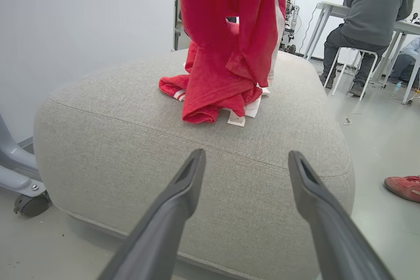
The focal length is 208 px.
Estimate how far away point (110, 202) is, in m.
0.331
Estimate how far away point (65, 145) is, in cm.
31.1
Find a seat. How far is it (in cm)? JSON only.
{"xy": [160, 169], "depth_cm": 28.5}
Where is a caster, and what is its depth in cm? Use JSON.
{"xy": [29, 203], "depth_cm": 45.6}
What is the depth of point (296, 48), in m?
3.665
